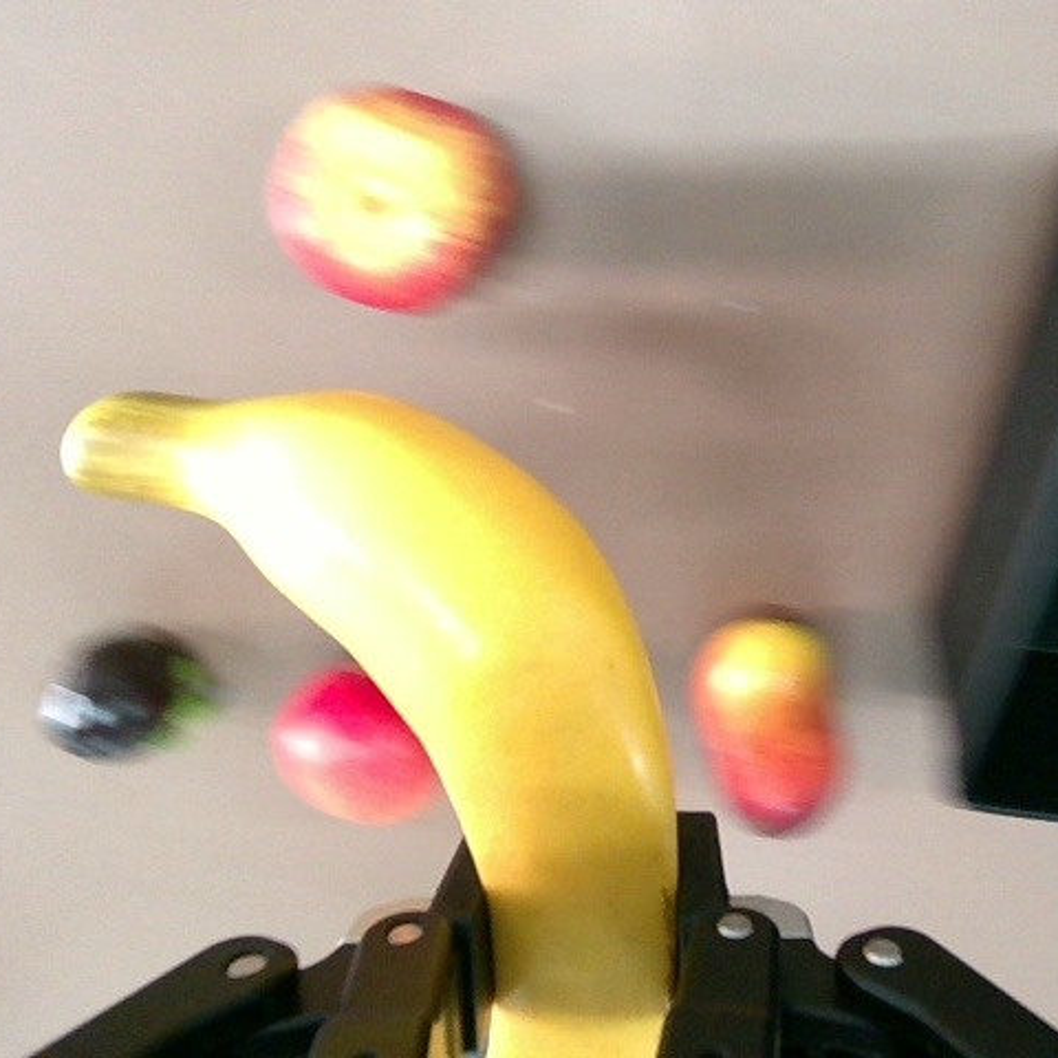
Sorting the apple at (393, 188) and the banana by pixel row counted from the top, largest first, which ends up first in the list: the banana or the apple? The banana
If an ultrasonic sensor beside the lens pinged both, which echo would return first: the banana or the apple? The banana
